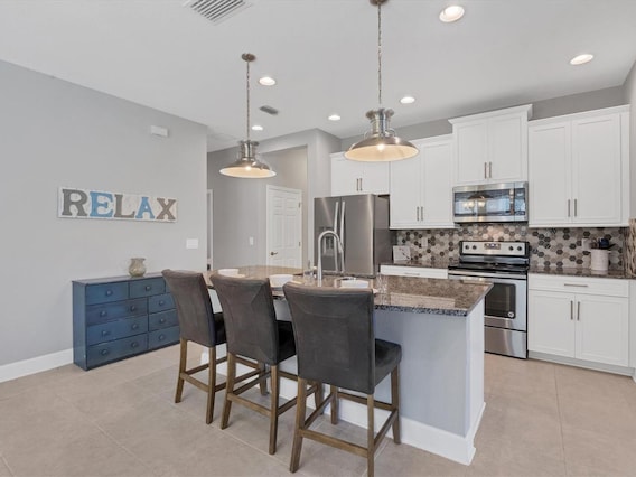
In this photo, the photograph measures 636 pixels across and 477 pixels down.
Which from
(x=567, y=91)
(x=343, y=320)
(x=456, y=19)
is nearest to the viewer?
(x=343, y=320)

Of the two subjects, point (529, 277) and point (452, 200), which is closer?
point (529, 277)

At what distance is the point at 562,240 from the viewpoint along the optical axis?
3645mm

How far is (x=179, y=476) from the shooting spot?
1785 millimetres

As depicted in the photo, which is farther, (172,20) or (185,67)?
(185,67)

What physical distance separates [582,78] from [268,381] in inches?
161

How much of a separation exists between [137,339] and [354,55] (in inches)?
138

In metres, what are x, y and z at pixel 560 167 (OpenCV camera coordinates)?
(2.46, -0.72, 3.35)

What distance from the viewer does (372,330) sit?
1.55 metres

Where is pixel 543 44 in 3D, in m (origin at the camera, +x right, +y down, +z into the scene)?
(1.80, -1.55, 2.64)

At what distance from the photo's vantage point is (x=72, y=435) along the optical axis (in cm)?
215

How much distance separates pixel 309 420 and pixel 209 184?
5197 mm

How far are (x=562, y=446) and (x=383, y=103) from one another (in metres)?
3.44

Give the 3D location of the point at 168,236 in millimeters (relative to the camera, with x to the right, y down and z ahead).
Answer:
(-1873, -21, 4214)

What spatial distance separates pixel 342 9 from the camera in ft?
7.37

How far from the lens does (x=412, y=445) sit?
200 cm

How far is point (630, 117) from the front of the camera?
9.90ft

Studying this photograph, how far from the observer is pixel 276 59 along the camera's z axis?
2896 millimetres

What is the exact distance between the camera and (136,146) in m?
3.88

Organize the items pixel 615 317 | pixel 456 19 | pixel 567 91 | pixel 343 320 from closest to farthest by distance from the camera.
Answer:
pixel 343 320, pixel 456 19, pixel 615 317, pixel 567 91

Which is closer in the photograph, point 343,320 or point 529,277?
point 343,320

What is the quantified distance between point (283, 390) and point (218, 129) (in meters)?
3.67

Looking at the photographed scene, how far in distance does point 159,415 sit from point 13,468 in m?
0.76
